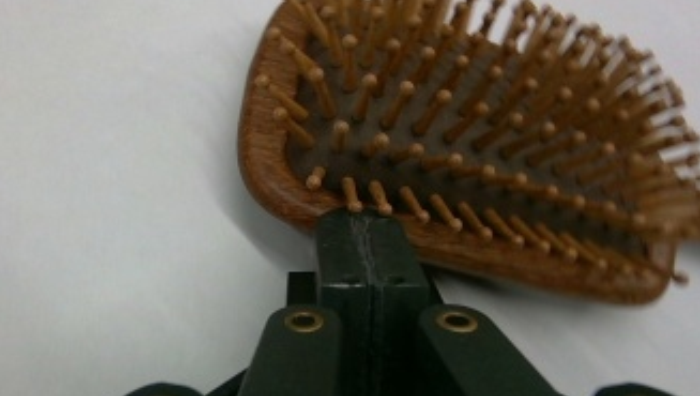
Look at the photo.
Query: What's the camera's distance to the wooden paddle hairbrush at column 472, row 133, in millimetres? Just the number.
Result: 116
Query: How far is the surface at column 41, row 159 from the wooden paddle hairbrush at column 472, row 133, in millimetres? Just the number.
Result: 105
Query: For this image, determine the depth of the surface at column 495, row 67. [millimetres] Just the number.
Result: 116
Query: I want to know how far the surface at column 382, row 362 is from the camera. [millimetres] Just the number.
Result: 75
